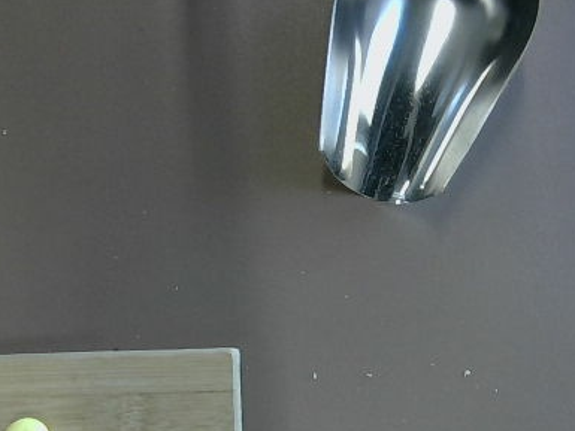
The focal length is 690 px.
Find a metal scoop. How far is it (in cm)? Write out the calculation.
Location: (436, 0)
Opposite edges: (330, 42), (514, 65)
Size in the image = sqrt((514 - 330)^2 + (65 - 42)^2) = 185 px
Real size: about 9.0 cm
Depth = focal length * real size / size in the image = 690 * 9.0 / 185 = 33.6 cm
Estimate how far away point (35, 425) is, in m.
0.345
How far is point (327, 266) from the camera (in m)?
0.370
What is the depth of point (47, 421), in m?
0.351
